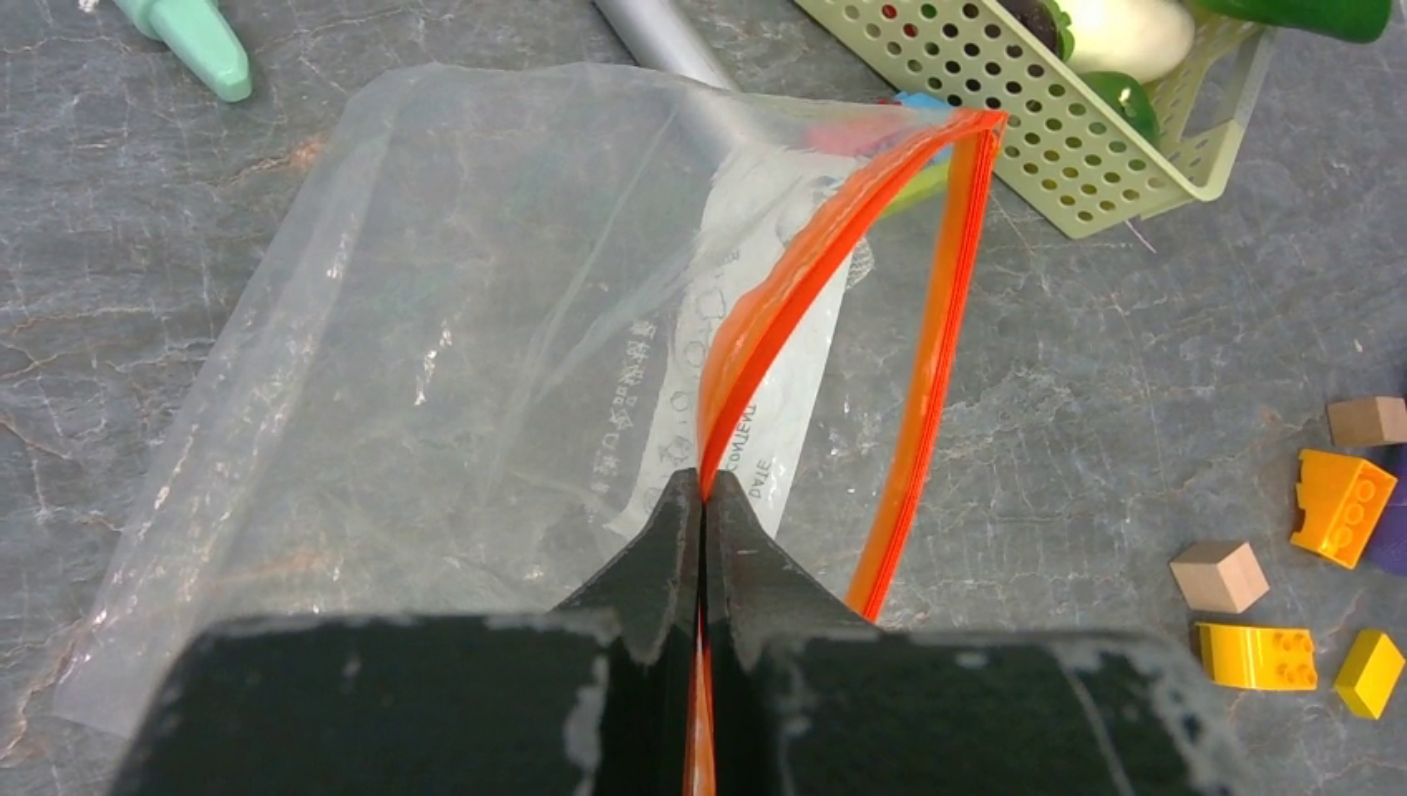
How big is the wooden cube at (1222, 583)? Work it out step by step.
Physical size ~ 4.1 cm
Edges: (1203, 541), (1236, 612)
Size in the image = sqrt((1236 - 1203)**2 + (612 - 541)**2) = 78 px
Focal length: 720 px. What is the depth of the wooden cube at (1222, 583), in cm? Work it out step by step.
Depth = focal length * physical size / size in the image = 720 * 4.1 / 78 = 37.8 cm
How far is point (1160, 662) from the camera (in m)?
0.03
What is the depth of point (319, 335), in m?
0.29
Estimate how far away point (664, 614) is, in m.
0.08
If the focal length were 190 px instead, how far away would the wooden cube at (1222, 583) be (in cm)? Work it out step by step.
Depth = focal length * physical size / size in the image = 190 * 4.1 / 78 = 10.0 cm
